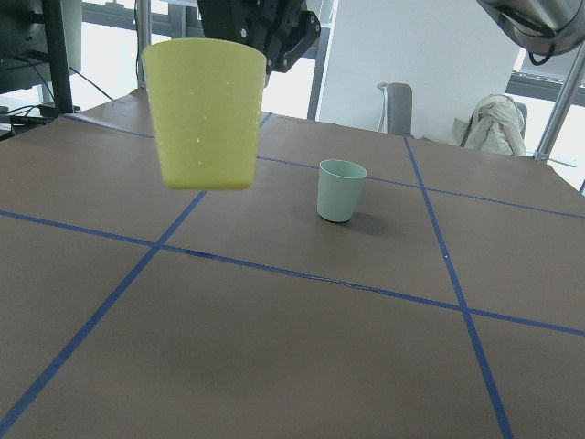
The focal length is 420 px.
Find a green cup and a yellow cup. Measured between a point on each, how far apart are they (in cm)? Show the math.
Green cup: pixel (342, 178), depth ≈ 64.2 cm
Yellow cup: pixel (204, 81), depth ≈ 25.6 cm
Gap in the image plane ≈ 13.0 cm
Depth gap = 64.2 − 25.6 = 38.6 cm
Total distance = √(gap in the image plane² + depth gap²) = √(13.0² + 38.6²) = 40.7 cm
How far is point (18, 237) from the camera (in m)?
0.521
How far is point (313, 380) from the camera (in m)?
0.396
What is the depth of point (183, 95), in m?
0.260
